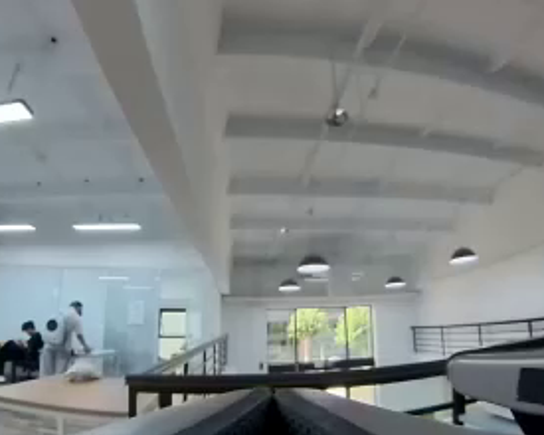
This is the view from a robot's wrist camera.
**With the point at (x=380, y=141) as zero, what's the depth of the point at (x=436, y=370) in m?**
Roughly -2.74m

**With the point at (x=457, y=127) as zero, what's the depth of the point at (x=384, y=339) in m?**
Roughly 1.92m

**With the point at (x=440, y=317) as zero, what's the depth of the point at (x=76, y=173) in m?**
Roughly -1.56m

